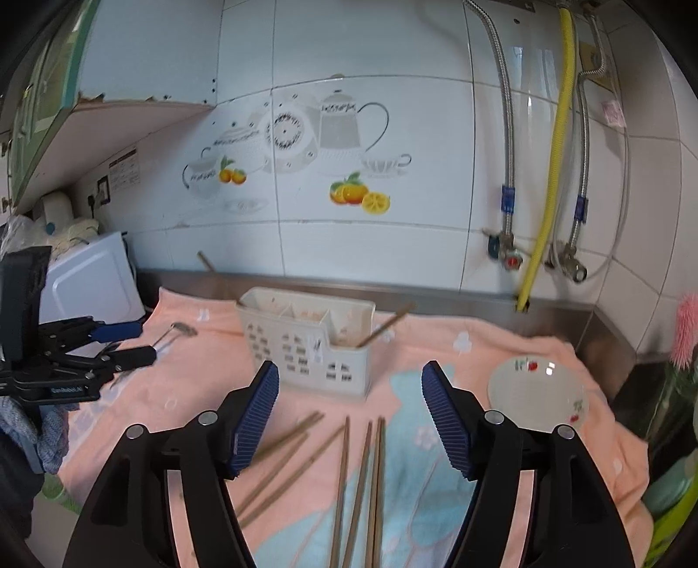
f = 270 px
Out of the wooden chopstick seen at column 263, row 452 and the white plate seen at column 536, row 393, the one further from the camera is the white plate.
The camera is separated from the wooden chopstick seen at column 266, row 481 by 26.2cm.
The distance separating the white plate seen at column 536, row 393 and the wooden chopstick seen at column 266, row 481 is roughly 42.6cm.
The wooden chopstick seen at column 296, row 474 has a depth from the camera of 27.1cm.
